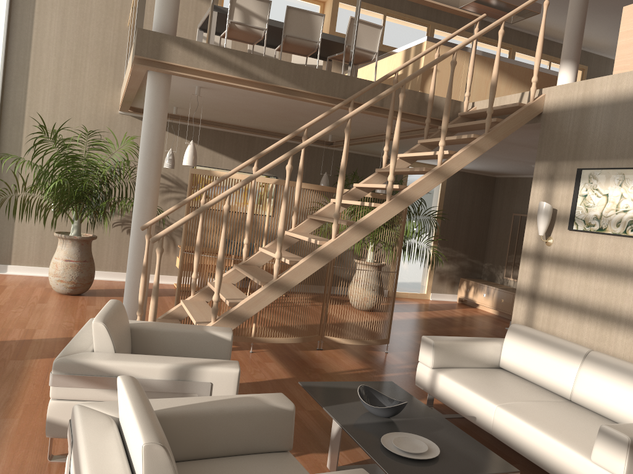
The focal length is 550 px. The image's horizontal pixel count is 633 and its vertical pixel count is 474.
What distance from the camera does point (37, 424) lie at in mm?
3145

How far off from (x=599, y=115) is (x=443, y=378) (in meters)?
2.33

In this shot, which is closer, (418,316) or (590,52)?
(418,316)

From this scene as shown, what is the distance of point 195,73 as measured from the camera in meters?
4.71

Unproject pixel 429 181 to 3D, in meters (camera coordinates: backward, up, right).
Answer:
(-4.38, 0.45, 0.90)

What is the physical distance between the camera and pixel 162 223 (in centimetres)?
806

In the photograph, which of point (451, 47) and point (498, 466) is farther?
point (451, 47)

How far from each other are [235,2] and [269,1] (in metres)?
0.35

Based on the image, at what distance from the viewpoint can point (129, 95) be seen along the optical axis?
20.1 feet

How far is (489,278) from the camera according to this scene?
1009 centimetres

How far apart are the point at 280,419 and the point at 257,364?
8.17 ft

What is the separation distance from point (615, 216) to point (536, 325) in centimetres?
112

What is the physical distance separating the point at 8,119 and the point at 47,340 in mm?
3897

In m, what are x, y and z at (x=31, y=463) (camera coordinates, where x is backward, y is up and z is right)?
(-2.72, -1.13, -1.41)

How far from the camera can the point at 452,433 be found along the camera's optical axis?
3019 mm

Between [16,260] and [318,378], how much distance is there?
5.01m

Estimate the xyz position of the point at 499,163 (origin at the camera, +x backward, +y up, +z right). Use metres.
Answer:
(-8.13, 1.10, 2.71)

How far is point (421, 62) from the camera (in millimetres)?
6637

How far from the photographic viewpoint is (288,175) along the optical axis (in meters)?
3.96

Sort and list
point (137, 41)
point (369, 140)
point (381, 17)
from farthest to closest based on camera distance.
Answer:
point (381, 17) → point (369, 140) → point (137, 41)

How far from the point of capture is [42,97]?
24.0ft

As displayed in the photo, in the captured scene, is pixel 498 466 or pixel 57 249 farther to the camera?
pixel 57 249

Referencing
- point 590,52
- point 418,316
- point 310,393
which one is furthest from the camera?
point 590,52
